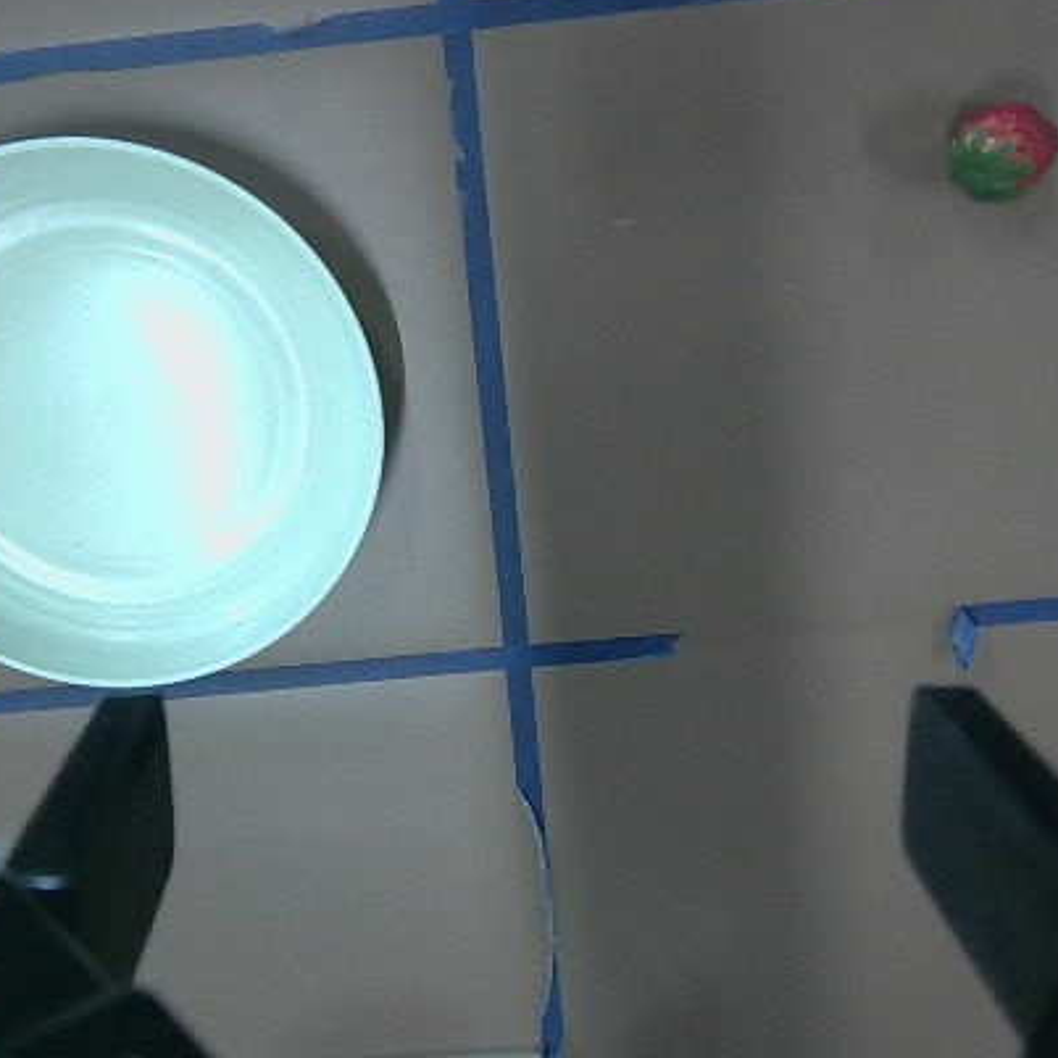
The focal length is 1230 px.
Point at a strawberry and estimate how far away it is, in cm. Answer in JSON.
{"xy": [1001, 151], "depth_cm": 38.8}
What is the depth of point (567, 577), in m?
0.467
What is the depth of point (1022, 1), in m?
0.401
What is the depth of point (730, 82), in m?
0.411
